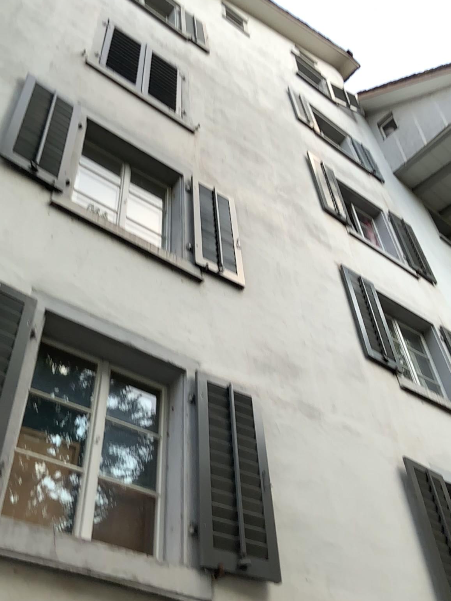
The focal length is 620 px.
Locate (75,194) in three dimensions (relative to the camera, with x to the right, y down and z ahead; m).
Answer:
(-1.18, -0.83, 4.87)

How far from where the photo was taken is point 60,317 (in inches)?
158

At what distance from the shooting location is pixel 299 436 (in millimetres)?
4783

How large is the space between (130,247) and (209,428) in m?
1.64

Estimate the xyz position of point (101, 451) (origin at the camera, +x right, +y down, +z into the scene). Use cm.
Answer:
(-75, 91, 379)

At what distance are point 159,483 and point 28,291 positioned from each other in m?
1.45

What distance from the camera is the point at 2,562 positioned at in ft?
9.34

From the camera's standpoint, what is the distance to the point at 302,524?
4241mm

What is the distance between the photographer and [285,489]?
4333 mm

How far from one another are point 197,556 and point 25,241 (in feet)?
7.49

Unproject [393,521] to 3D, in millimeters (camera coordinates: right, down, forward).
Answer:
(1303, 1718, 4922)

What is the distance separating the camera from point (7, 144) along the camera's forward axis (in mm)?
4673

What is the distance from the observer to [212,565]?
11.6ft

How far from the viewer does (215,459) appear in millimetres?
4040

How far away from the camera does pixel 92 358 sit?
4.20 metres

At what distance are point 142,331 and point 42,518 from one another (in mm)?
1430
